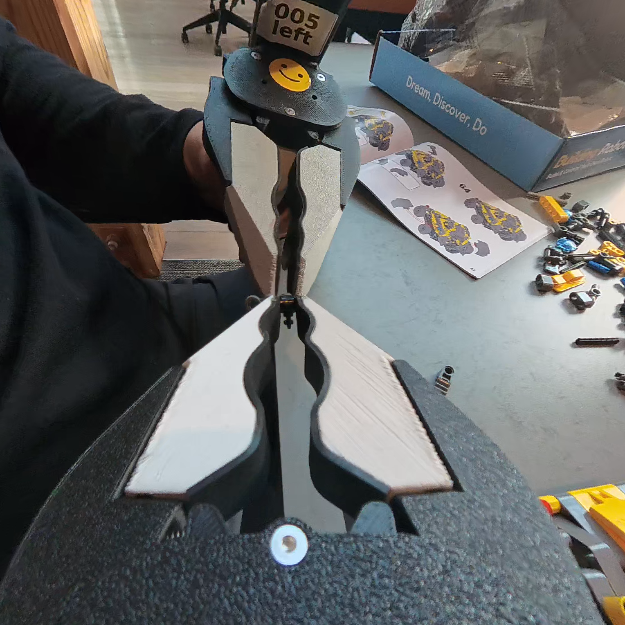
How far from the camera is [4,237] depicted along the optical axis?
158mm

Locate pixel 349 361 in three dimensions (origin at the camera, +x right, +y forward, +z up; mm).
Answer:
(10, 98, -15)

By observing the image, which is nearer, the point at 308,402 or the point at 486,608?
the point at 486,608

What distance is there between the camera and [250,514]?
158 mm

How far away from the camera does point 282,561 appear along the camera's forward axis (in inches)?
1.88

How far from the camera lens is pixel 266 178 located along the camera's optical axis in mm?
173

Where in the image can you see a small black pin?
(286, 315)

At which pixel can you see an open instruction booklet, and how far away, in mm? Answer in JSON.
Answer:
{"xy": [451, 205], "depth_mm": 346}

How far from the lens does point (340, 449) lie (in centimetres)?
7.0

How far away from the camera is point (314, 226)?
0.564 ft

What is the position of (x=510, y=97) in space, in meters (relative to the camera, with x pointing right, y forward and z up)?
(0.225, 0.417, 0.245)

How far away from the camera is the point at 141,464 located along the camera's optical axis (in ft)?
0.208

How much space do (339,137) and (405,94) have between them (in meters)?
0.362

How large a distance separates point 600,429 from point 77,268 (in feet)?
1.074

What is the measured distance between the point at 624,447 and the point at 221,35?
359.7 cm

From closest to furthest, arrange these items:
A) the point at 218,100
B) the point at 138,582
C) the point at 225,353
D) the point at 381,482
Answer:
the point at 138,582
the point at 381,482
the point at 225,353
the point at 218,100

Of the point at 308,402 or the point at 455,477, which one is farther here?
the point at 308,402

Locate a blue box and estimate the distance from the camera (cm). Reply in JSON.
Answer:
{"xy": [494, 124], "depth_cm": 39.2}

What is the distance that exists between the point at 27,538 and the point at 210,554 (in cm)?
3.3

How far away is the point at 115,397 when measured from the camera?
0.554 feet
